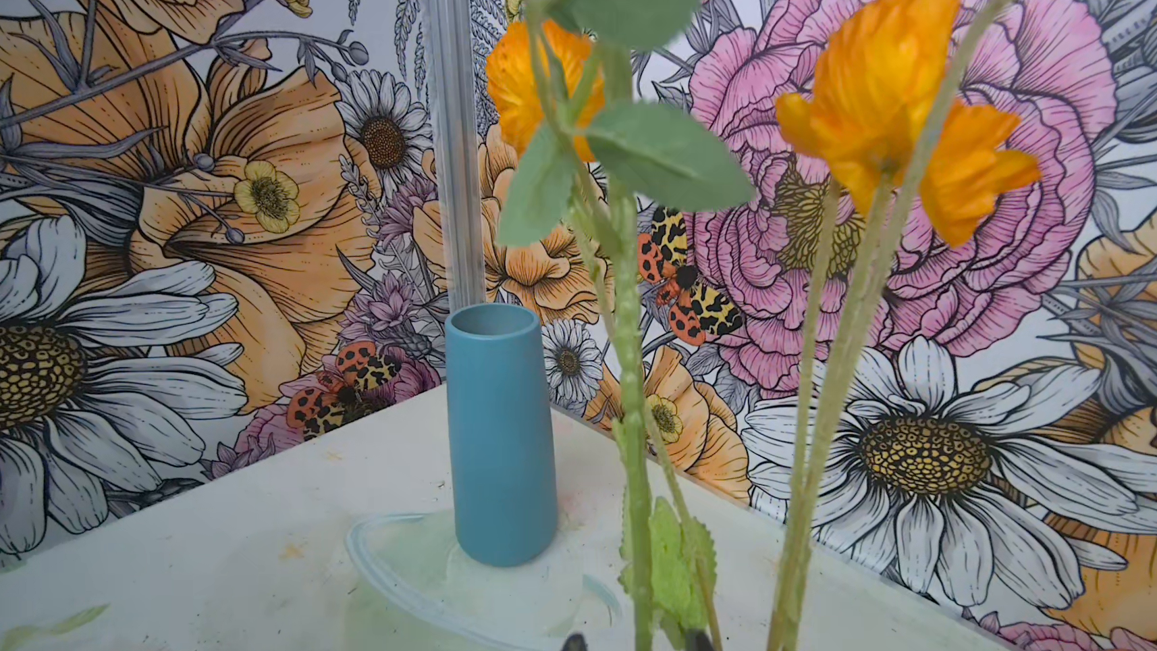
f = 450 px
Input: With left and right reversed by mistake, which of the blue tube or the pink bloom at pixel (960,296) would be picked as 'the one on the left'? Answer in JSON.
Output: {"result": "the pink bloom"}
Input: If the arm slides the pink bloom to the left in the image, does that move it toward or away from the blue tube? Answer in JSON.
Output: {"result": "toward"}
